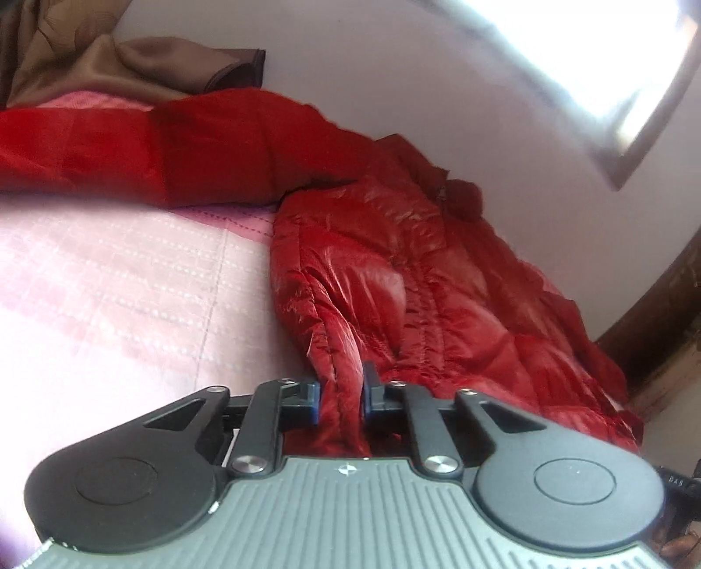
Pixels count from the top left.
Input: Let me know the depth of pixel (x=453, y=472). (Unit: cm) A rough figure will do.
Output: 6 cm.
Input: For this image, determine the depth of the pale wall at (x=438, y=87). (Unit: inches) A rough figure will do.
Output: 21 in.
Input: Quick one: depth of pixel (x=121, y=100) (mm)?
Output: 334 mm.
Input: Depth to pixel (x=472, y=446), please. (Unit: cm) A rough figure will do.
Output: 7 cm.
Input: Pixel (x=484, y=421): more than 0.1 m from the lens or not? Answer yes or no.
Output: No.
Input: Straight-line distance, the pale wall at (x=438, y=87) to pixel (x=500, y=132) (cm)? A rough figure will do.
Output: 17 cm.
